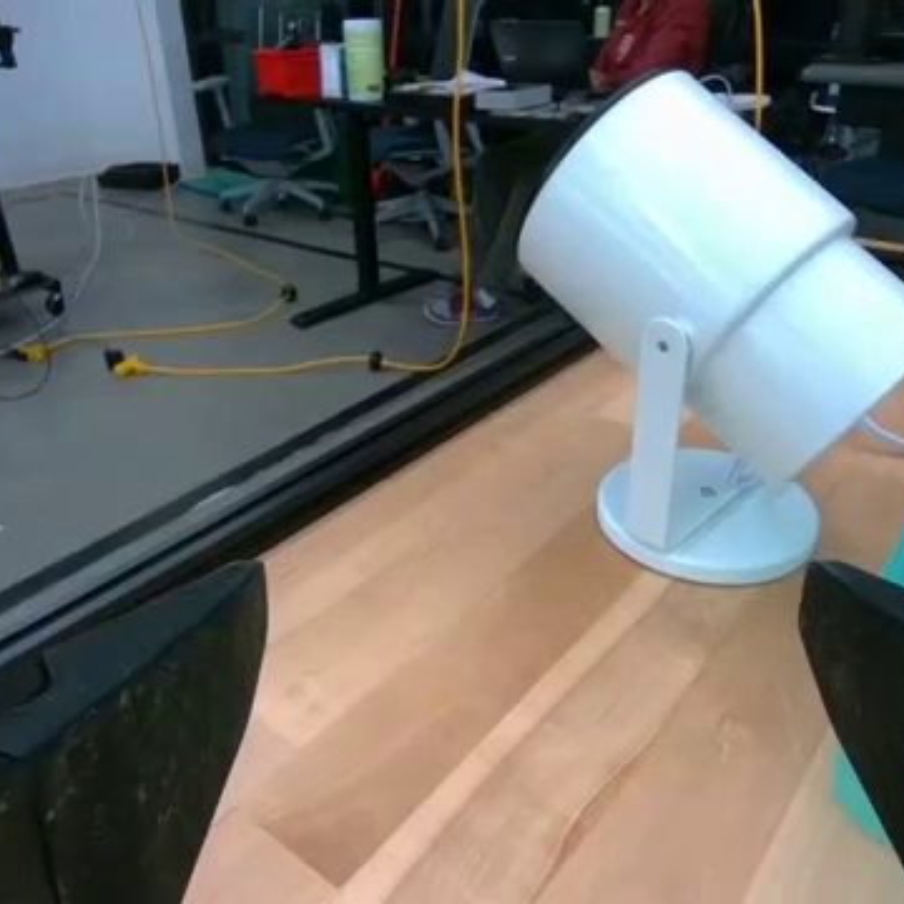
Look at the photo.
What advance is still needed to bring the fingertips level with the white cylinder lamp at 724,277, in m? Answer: 0.206 m.
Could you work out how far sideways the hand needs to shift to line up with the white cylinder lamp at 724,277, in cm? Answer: 8.4 cm to the right.
